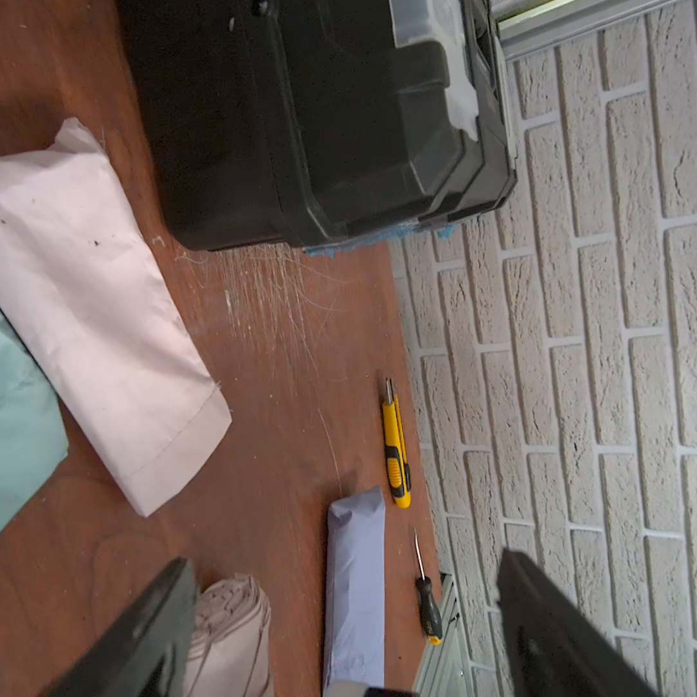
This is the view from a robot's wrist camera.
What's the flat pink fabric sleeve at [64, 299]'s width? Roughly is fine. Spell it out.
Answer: seven centimetres
